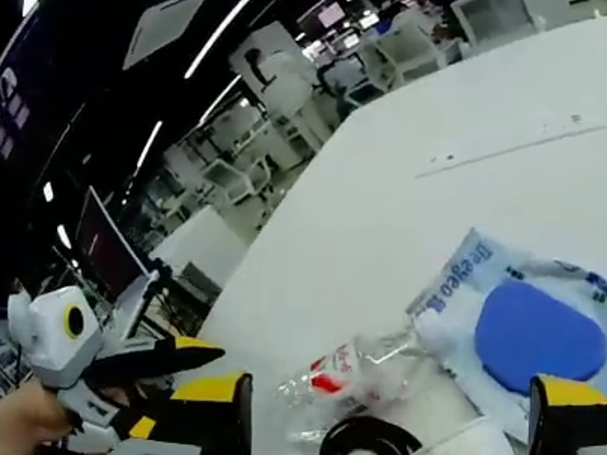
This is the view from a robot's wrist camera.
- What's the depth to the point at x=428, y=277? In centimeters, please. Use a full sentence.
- The point at x=428, y=277 has a depth from the camera of 29.9 cm.
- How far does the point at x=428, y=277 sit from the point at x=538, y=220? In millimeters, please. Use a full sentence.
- The Euclidean distance from the point at x=538, y=220 to the point at x=428, y=277 measures 126 mm.
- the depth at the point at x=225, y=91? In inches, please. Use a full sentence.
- Seen from the camera, the point at x=225, y=91 lies at a depth of 205.3 in.
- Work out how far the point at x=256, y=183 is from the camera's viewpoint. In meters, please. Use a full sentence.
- The point at x=256, y=183 appears at a camera distance of 3.450 m.
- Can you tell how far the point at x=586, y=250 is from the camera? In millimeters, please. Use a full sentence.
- From the lens, the point at x=586, y=250 is about 181 mm away.
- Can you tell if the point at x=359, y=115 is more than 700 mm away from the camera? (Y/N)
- Y
